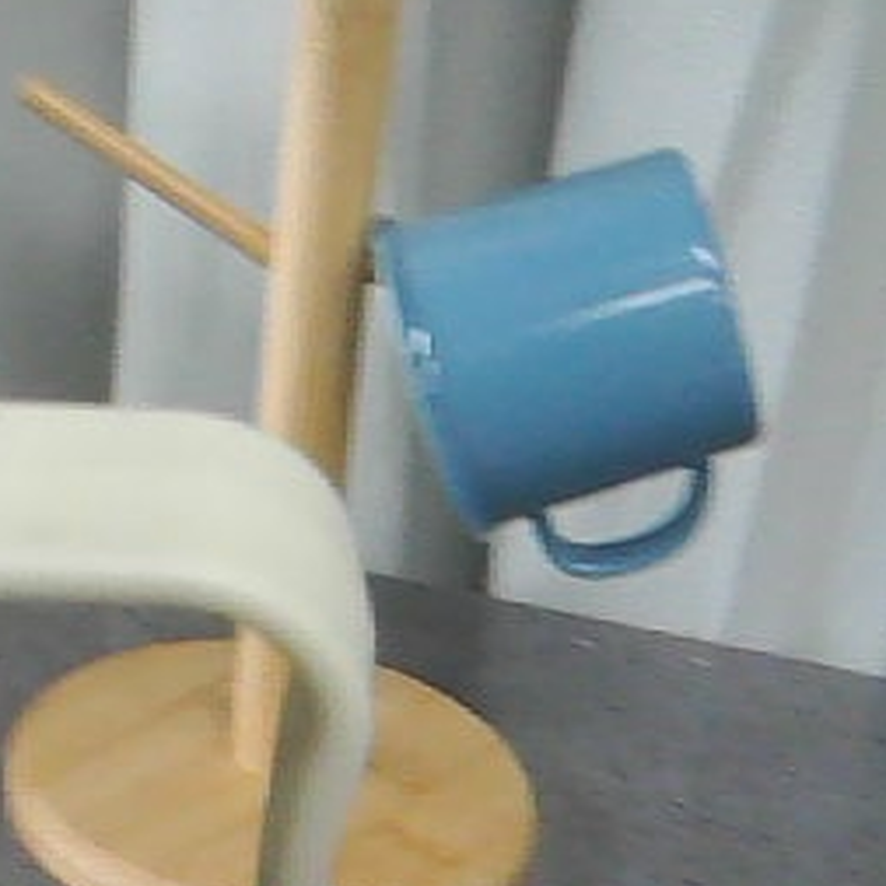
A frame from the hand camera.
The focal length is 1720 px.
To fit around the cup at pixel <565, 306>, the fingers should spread 6.8 centimeters.
